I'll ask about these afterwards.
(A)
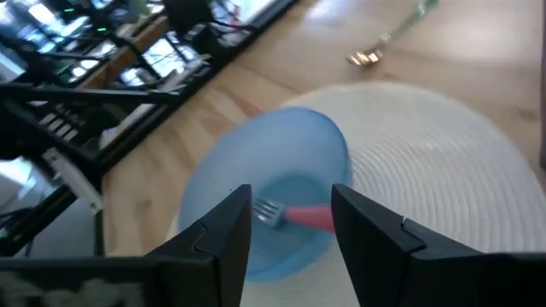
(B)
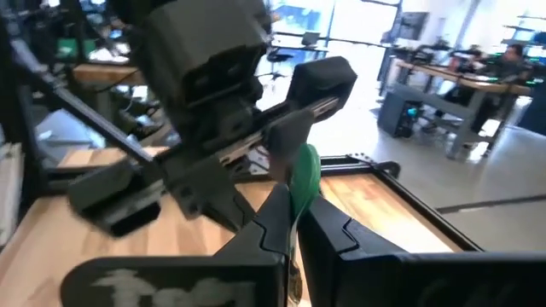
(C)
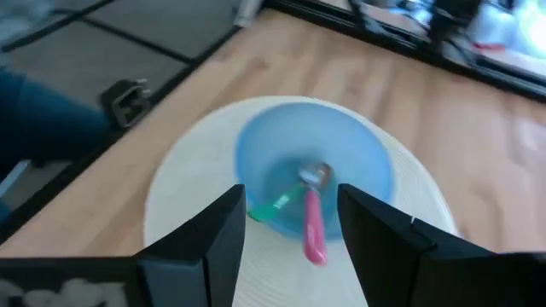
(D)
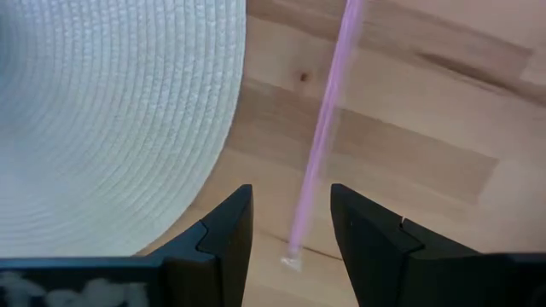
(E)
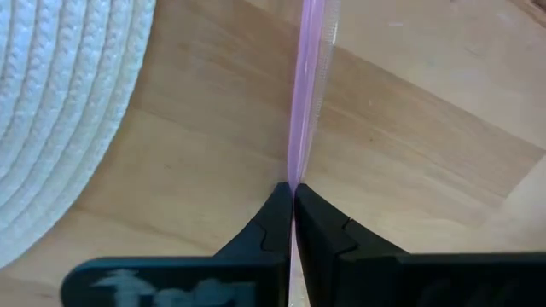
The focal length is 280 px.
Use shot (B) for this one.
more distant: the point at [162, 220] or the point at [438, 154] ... point at [438, 154]
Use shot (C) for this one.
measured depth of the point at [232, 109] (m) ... 0.42
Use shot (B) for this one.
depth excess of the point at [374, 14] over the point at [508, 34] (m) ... 0.95
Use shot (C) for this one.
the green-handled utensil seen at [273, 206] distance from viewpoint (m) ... 0.26
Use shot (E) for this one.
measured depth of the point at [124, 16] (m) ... 0.08
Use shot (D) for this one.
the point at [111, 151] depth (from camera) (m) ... 0.18
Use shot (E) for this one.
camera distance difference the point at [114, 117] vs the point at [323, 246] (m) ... 0.02
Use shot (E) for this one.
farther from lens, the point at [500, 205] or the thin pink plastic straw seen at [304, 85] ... point at [500, 205]
